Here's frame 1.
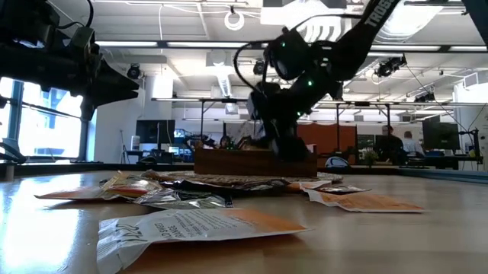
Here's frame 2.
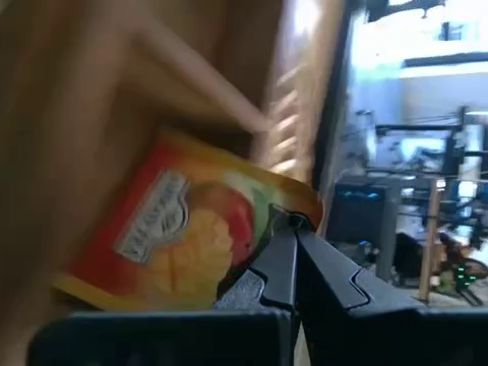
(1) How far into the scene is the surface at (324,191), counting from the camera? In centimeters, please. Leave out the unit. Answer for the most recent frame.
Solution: 30.9
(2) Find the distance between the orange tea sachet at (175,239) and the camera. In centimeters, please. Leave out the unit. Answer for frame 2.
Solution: 10.3
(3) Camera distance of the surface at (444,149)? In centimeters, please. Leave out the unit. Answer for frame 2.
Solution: 279.8
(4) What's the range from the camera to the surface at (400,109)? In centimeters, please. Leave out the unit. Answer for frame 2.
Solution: 417.7
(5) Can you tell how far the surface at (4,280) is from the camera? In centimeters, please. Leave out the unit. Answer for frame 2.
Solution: 8.3
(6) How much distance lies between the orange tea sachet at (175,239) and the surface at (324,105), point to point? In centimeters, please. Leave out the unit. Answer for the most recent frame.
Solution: 25.3
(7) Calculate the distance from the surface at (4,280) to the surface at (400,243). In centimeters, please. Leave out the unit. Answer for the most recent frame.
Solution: 307.0
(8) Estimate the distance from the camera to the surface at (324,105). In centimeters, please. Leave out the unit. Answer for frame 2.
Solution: 31.6
